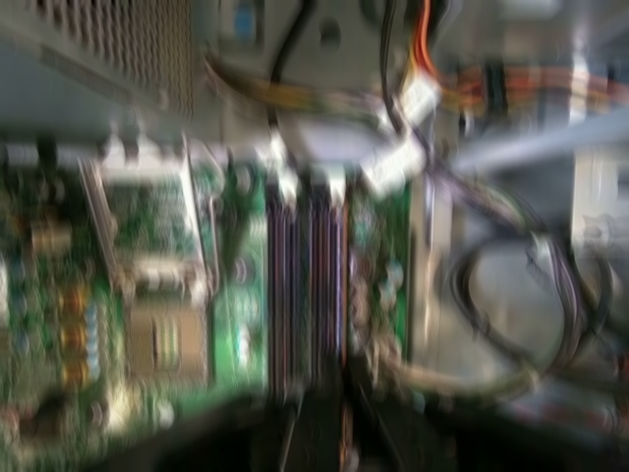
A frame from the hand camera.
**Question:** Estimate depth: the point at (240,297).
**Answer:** Roughly 7.4 inches.

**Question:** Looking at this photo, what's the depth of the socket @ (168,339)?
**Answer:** Close to 7.5 inches.

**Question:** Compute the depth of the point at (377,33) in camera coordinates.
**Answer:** Around 7.3 inches.

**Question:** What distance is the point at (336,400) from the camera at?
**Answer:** The depth is 4.3 inches.

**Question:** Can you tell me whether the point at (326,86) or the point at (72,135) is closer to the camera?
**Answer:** It's the point at (72,135).

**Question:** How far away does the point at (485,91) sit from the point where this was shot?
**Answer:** It's roughly 6.2 inches from the lens.

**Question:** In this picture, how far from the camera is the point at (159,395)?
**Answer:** The depth is 7.7 inches.

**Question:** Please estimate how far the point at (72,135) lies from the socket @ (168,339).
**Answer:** It's about 4.0 inches.

